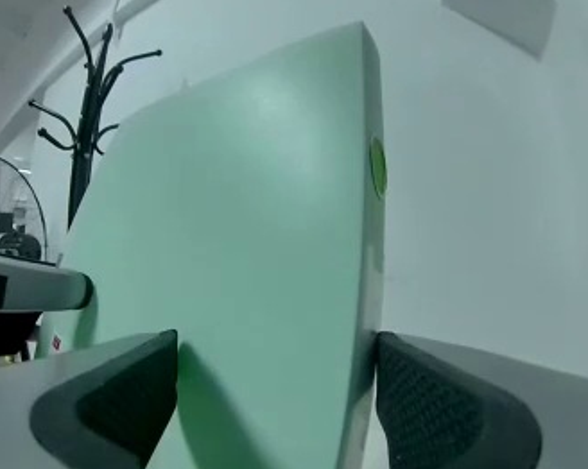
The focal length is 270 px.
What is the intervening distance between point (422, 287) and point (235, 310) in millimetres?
463

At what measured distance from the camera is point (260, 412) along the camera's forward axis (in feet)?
0.255

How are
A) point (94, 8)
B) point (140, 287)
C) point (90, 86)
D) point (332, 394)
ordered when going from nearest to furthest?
point (332, 394) → point (140, 287) → point (90, 86) → point (94, 8)

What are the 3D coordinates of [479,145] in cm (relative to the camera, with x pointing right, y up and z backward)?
(34.7, 15.7, -43.5)

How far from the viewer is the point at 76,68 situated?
3.592ft

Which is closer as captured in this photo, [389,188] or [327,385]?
[327,385]

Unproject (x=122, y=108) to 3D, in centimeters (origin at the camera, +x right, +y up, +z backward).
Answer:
(-64.5, 46.8, -84.0)

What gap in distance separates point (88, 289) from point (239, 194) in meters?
0.103

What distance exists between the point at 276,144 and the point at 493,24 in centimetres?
62.7

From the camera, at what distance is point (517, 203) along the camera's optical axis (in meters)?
0.412

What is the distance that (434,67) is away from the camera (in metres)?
0.459

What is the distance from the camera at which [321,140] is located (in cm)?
10.1

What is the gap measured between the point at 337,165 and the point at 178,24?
106.1cm

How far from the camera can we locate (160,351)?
78mm

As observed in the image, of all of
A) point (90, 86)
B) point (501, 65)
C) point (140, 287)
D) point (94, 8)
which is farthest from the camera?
point (94, 8)

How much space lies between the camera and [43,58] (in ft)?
4.245

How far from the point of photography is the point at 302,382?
0.254ft

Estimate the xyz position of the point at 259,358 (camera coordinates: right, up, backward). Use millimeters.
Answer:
(-11, -41, -85)

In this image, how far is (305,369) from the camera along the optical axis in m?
0.079

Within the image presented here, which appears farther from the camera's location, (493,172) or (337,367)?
(493,172)

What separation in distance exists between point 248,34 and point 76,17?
5.246 feet

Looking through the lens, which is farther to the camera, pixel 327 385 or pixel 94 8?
pixel 94 8

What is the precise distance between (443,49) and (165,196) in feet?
2.018
